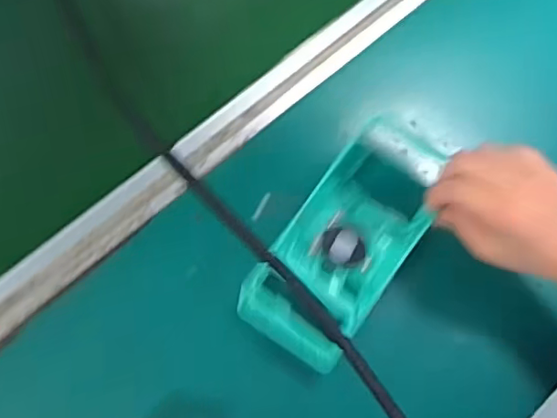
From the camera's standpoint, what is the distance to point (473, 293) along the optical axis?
1.492 feet

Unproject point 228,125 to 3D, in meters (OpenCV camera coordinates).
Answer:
(-0.042, -0.070, 0.488)

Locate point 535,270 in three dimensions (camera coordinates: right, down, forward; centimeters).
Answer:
(16.6, 4.0, 37.5)

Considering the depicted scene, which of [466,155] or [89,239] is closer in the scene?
[466,155]

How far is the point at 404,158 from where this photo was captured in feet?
1.557

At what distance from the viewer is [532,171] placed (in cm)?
37.2

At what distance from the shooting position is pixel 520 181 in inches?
14.51

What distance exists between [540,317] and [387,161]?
0.168m

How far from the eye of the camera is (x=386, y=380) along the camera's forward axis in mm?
442

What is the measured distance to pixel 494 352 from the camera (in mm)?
449

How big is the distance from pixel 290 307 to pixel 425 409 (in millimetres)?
134

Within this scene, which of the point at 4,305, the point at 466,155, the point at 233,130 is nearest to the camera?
the point at 466,155

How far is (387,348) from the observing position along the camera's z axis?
44.5 cm

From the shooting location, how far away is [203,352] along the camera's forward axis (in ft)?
1.435

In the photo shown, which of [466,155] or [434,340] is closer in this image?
[466,155]

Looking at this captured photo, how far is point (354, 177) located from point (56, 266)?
9.60 inches

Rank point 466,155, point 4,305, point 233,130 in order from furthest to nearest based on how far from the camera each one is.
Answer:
point 233,130 → point 4,305 → point 466,155

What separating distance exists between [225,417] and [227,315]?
7.3 centimetres

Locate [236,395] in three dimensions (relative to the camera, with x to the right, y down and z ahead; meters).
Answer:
(-0.031, 0.136, 0.422)

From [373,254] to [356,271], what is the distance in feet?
0.061

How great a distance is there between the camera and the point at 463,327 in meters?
0.453

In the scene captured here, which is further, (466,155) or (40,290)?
(40,290)
